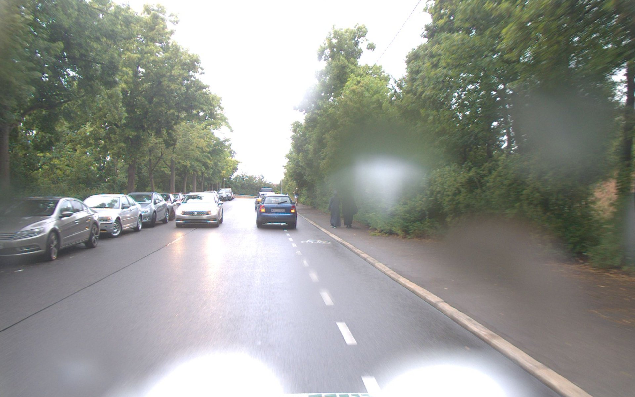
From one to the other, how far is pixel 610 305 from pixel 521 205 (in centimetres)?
642

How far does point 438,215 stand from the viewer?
61.9ft

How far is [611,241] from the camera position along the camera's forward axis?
36.0ft

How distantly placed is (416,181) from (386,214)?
216cm

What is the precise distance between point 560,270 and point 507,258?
7.01 feet

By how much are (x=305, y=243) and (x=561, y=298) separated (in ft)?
31.3

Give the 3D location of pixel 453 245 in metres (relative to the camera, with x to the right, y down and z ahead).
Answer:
(3.95, 1.43, 16.08)

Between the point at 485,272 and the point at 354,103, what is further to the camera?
the point at 354,103

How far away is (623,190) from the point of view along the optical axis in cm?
1266

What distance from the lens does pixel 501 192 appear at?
1386 centimetres

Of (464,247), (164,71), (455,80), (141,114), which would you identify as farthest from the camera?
(141,114)

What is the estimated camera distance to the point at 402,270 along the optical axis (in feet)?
35.2

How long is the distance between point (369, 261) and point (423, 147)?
760cm

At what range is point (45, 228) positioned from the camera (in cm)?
1162

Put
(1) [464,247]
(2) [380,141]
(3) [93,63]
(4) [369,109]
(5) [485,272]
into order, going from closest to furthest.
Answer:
(5) [485,272]
(1) [464,247]
(3) [93,63]
(2) [380,141]
(4) [369,109]

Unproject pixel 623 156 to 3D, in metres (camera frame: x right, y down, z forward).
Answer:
(7.20, -0.88, 12.79)

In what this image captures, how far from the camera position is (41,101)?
58.2 feet

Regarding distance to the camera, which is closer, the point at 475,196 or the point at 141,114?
the point at 475,196

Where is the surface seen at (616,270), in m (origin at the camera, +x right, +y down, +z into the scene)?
(5.87, 1.44, 10.67)

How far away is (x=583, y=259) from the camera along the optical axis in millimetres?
12116

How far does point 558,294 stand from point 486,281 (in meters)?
1.43

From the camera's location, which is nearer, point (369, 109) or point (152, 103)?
point (369, 109)

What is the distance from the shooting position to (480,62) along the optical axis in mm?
12828
